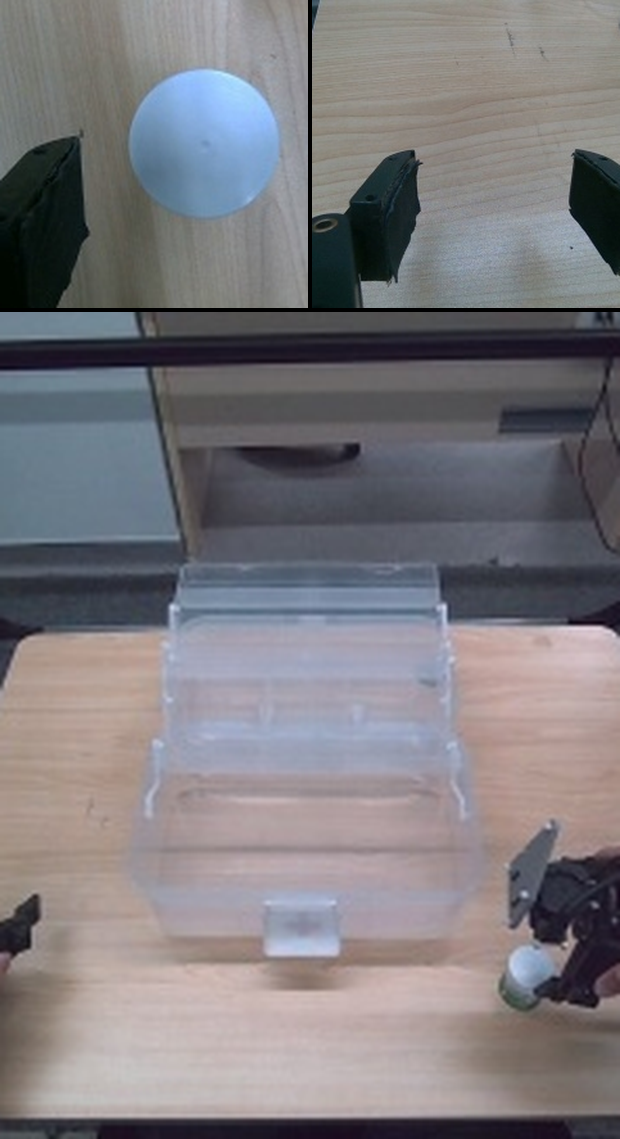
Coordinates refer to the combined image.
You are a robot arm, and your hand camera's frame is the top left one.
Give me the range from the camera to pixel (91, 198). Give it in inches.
7.0 inches, roughly.

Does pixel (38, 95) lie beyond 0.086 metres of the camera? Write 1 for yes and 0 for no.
1

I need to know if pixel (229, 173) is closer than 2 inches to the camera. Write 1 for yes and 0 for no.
0

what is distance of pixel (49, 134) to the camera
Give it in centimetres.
Approximately 17.6 centimetres.

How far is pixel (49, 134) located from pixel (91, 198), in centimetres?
That's roughly 2.9 centimetres.

